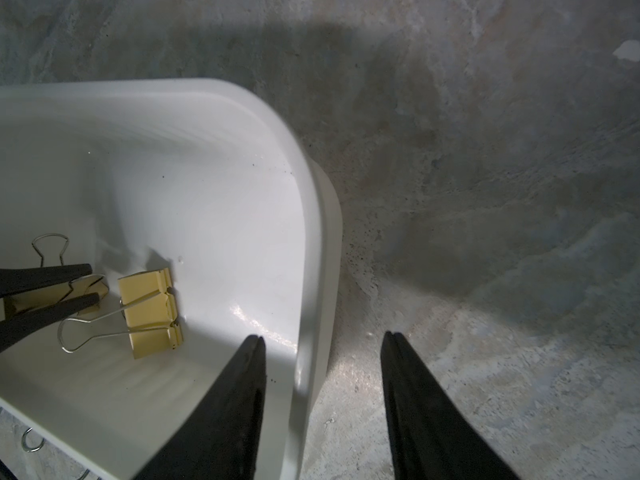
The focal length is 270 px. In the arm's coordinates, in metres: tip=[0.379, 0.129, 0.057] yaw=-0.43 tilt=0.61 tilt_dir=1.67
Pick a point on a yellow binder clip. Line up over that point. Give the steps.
Yellow binder clip: pixel (25, 306)
Going straight down, the gripper lands at: (315, 391)
Offset right in the image ≈ -0.205 m
Offset up in the image ≈ 0.013 m
Image right, in the arm's axes = (cos(yaw), sin(yaw)) = (cos(-0.43), sin(-0.43)) = (0.909, -0.417)
Image up, in the arm's axes = (-sin(yaw), cos(yaw)) = (0.417, 0.909)
Move = offset right × image right + offset up × image up = -0.205 × (0.909, -0.417) + 0.013 × (0.417, 0.909) = (-0.181, 0.097) m
Target = tip + move = (0.379, 0.129) + (-0.181, 0.097) = (0.198, 0.226) m
Distance to move = √((-0.181)² + 0.097²) = 0.205 m
Already lined up (within 0.02 m)? 0.205 ≥ 0.02, so no
